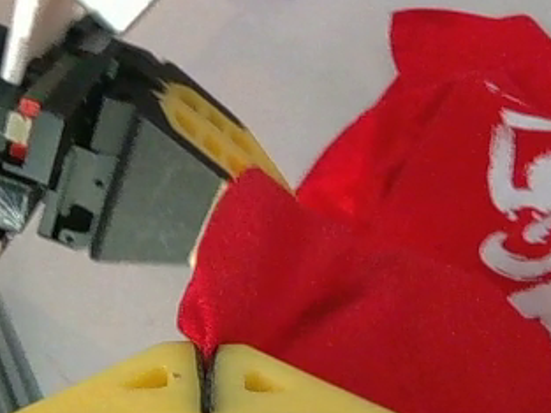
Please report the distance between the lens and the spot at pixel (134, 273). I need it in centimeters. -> 51.6 cm
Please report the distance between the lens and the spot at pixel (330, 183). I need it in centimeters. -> 44.3 cm
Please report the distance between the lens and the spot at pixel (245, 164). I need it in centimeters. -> 23.8 cm
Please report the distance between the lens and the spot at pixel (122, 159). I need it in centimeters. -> 21.4 cm
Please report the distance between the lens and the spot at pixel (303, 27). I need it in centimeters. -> 56.5 cm
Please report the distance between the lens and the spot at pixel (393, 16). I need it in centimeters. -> 46.9 cm
